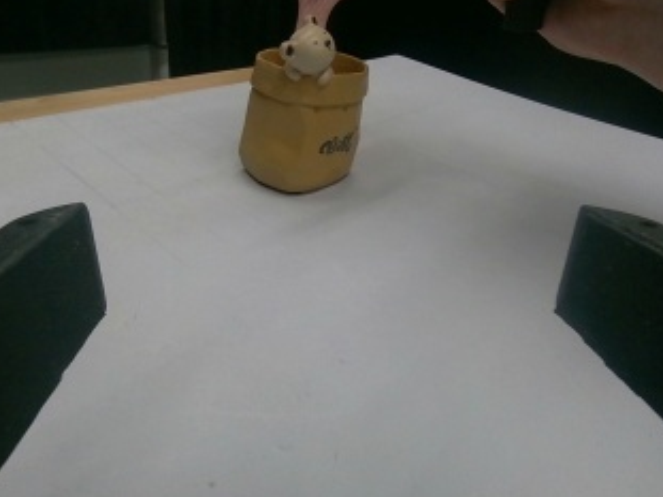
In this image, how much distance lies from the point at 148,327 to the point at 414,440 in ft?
0.388

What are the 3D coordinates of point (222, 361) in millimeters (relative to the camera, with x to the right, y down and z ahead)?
(-45, 46, 188)

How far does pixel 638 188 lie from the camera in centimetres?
41.6

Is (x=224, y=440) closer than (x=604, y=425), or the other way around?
(x=224, y=440)

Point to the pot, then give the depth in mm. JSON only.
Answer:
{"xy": [303, 126], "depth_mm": 283}

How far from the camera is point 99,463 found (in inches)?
5.73

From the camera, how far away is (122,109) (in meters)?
0.390

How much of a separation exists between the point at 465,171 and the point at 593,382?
214 mm

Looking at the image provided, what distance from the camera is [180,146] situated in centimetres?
34.7

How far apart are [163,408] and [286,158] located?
0.176 meters

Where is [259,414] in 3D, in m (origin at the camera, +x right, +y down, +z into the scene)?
(-0.027, 0.062, 0.170)

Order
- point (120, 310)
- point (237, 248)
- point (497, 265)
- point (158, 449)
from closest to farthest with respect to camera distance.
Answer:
point (158, 449)
point (120, 310)
point (237, 248)
point (497, 265)

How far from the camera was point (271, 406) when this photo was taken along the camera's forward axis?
6.86 inches

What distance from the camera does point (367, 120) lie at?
17.93 inches

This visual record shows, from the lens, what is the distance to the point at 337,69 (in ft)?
1.065

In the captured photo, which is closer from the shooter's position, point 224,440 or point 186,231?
point 224,440

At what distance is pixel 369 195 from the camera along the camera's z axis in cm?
32.8

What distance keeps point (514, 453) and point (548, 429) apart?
21mm
